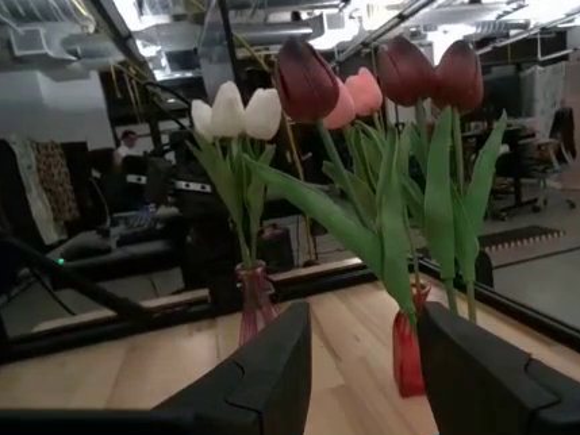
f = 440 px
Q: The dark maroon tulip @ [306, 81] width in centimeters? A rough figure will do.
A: 4 cm
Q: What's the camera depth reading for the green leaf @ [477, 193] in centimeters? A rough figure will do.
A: 26 cm
